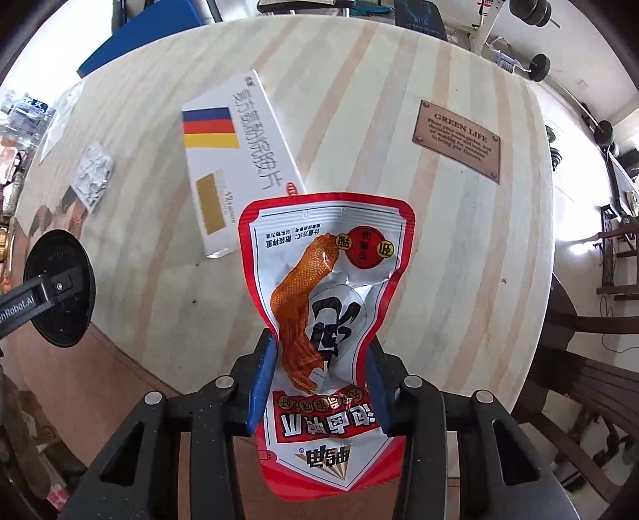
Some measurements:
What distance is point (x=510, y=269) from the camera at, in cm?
15 centimeters
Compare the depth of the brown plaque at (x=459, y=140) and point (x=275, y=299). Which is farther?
The brown plaque at (x=459, y=140)
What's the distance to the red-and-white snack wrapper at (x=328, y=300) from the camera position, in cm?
10 centimeters
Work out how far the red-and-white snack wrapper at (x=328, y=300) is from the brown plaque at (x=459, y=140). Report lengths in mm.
183 millimeters
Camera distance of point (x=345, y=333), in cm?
11 centimeters
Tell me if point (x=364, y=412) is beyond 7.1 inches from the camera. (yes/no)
No
